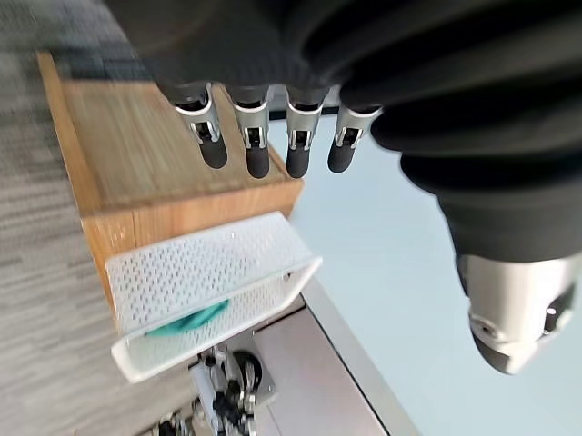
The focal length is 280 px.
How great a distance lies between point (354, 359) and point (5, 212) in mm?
884

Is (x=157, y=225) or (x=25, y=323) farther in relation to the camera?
(x=25, y=323)

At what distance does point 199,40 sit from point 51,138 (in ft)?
2.64

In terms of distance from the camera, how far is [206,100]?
0.353 feet

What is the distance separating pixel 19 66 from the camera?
1.721ft

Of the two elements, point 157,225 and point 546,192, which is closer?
point 546,192

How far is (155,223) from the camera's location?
0.39 metres

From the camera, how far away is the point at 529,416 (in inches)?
19.64

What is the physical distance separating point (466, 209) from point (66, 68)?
0.77m

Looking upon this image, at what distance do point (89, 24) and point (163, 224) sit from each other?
0.47 metres

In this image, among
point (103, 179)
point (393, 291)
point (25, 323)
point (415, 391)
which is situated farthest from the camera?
point (25, 323)

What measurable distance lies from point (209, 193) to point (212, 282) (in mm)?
129

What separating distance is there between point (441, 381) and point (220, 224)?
473 millimetres

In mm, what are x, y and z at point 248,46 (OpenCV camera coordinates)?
(-11, -41, 62)

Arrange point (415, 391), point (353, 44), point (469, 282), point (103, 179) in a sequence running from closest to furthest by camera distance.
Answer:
point (353, 44), point (469, 282), point (103, 179), point (415, 391)

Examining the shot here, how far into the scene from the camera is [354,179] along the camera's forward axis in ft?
2.54

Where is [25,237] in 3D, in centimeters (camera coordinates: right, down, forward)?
(-73.7, 0.9, 77.2)

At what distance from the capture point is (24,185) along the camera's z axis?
67.6cm

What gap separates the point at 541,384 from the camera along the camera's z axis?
21.13 inches

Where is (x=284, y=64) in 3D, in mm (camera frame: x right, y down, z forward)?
(-3, -40, 67)

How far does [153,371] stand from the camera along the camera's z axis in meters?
0.47

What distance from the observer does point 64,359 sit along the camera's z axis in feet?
4.16

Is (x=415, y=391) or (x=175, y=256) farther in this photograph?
(x=415, y=391)
